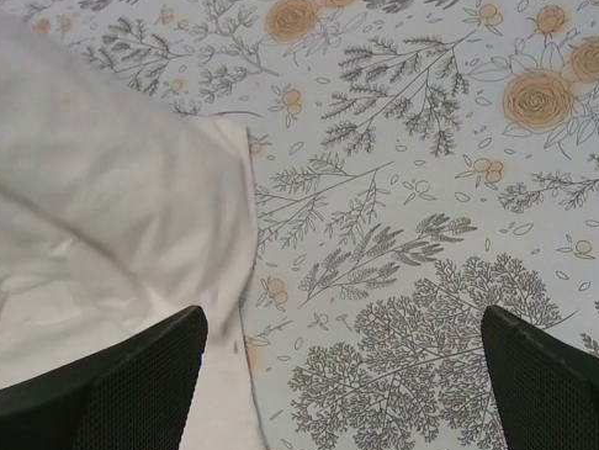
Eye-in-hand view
Camera distance of the white cloth at [104, 212]? [inches] Return JSON.

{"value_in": 10.4}

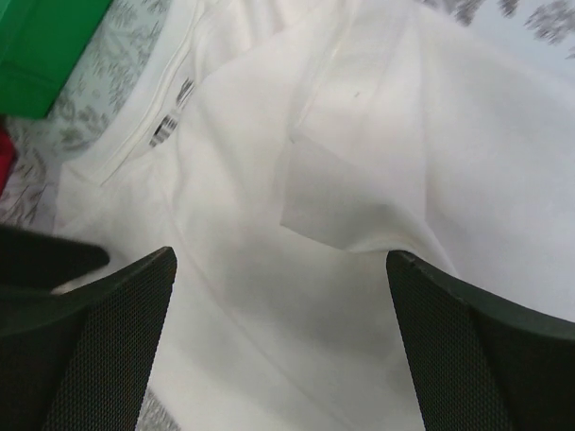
Camera distance of the white cloth at [281, 338]? [inches] Return JSON.

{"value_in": 7.7}

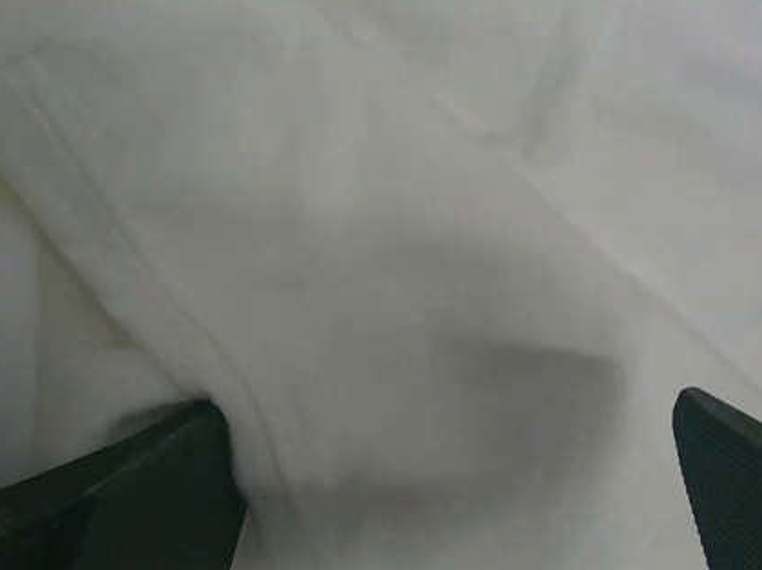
Camera distance of the white cloth at [444, 171]? [inches] Return JSON.

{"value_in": 6.1}

